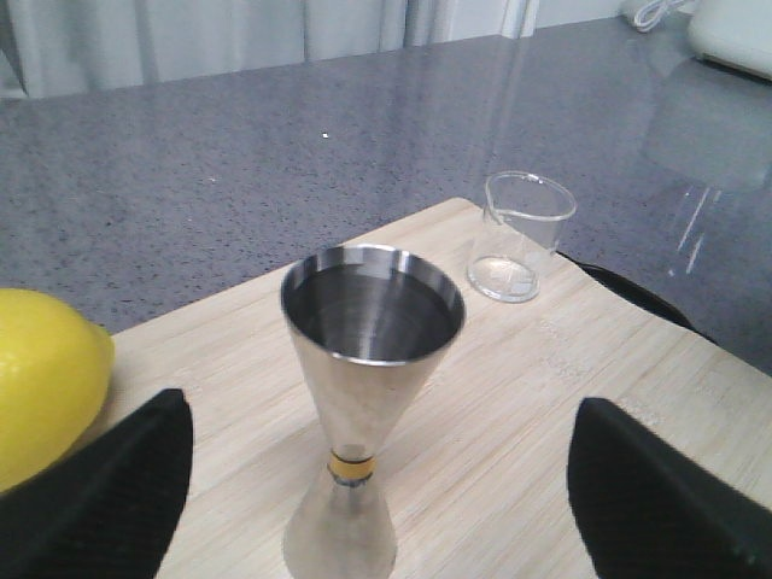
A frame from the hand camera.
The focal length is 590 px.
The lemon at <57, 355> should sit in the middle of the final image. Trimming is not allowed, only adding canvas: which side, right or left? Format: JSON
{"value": "left"}
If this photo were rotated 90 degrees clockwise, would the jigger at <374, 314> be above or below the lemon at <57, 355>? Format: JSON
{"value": "below"}
